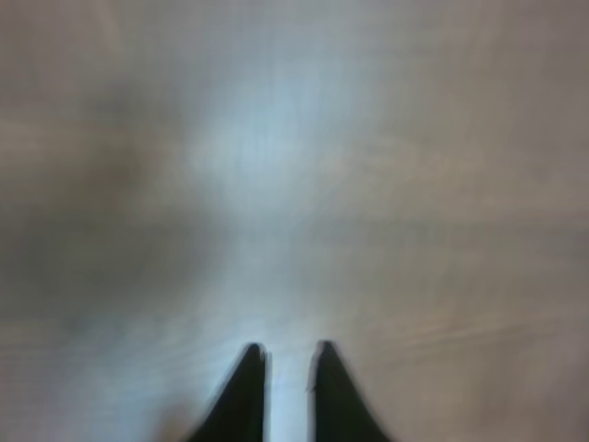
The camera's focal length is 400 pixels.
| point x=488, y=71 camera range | 0.377 metres |
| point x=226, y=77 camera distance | 0.323 metres |
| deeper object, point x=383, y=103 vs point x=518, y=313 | point x=518, y=313 |
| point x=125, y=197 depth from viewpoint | 0.317 metres |
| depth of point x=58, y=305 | 0.317 metres |
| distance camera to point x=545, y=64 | 0.390 metres |
